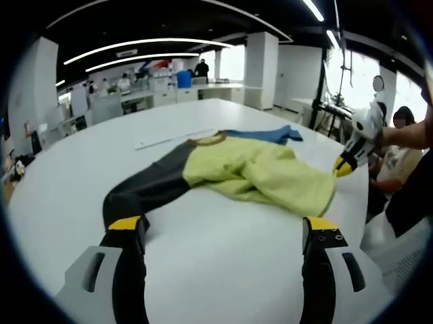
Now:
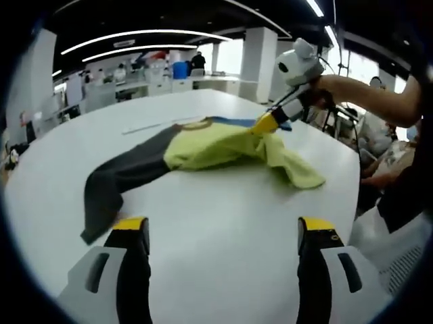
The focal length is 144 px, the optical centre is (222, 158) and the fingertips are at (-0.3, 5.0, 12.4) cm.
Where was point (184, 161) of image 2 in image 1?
[204, 178]
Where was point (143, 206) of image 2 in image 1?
[164, 225]
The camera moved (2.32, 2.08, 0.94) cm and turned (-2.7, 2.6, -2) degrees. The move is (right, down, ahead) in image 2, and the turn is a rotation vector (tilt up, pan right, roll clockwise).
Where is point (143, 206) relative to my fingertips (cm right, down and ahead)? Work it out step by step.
Same point in image 1: (164, 225)
Lens distortion: too large to triangulate
Depth by eye ≈ 18.4 cm
Right of the camera ≈ -11.8 cm
Down from the camera ≈ 7.3 cm
From the fingertips = (right, down, depth) − fingertips = (-11.8, 7.3, 18.4) − (-0.3, 5.0, 12.4) = (-11.5, 2.3, 6.0) cm
Would the fingertips close on that exact spot? no
